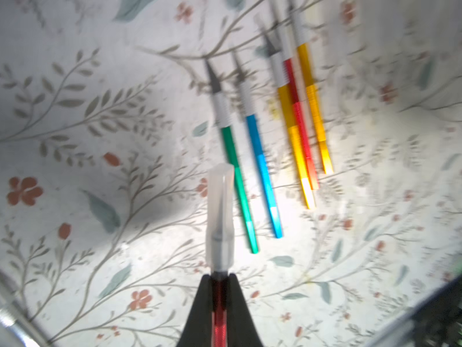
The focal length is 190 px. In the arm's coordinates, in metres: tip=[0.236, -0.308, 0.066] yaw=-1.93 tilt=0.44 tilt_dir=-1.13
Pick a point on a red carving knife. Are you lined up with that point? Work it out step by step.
Red carving knife: at (218, 315)
Going straight down, the gripper lands at: (197, 239)
Gap right in the picture ≈ -0.004 m
Gap up in the picture ≈ 0.000 m
Picture right, in the arm's axes = (cos(yaw), sin(yaw)) = (cos(-1.93), sin(-1.93)) = (-0.352, -0.936)
Picture up, in the arm's axes = (-sin(yaw), cos(yaw)) = (0.936, -0.352)
Move = gap right · picture right + gap up · picture up = -0.004 · (-0.352, -0.936) + 0.000 · (0.936, -0.352) = (0.001, 0.004) m
New position = tip + move = (0.236, -0.308) + (0.001, 0.004) = (0.237, -0.304) m
Distance to move = √(0.001² + 0.004²) = 0.004 m
Lined up (within 0.02 m)? 0.004 < 0.02, so yes
